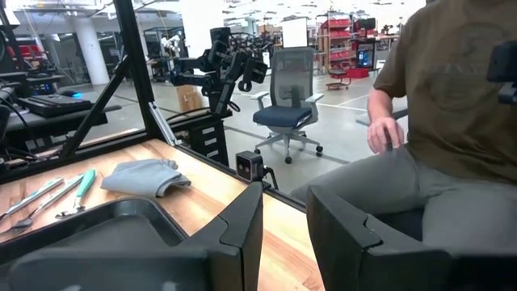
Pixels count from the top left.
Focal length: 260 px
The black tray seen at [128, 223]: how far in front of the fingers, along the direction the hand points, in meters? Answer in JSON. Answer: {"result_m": 0.233}
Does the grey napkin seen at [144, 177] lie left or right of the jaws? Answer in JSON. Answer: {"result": "left"}
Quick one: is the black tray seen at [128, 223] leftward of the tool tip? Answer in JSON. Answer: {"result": true}
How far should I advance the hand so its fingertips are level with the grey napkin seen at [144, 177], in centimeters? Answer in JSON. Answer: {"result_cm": 32.5}
